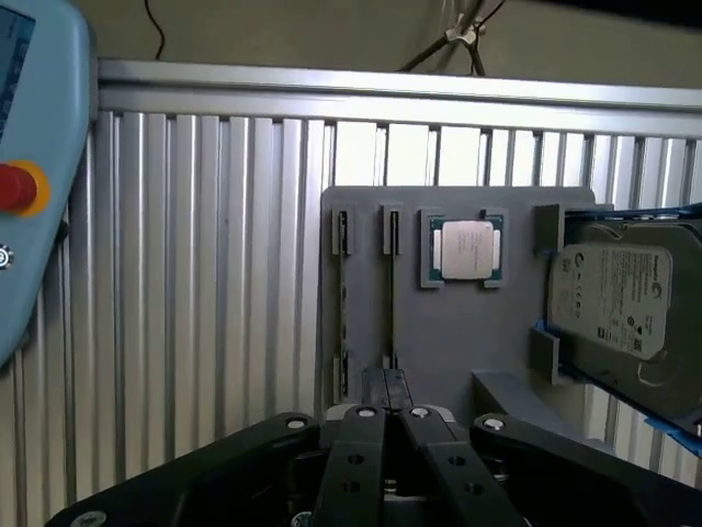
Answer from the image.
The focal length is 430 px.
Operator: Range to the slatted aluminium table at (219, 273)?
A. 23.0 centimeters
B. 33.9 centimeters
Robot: B.
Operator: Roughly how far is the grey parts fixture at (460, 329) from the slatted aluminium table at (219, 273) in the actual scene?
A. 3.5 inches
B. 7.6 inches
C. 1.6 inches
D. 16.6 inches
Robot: B.
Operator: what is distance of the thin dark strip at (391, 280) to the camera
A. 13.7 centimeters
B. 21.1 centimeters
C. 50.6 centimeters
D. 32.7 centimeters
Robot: D.
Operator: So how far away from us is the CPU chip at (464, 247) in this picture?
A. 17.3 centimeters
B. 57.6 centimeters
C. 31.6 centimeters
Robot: C.
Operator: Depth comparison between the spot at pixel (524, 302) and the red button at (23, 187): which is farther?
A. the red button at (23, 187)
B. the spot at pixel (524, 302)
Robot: B.
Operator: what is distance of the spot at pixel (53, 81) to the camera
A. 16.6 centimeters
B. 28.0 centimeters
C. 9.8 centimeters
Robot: B.
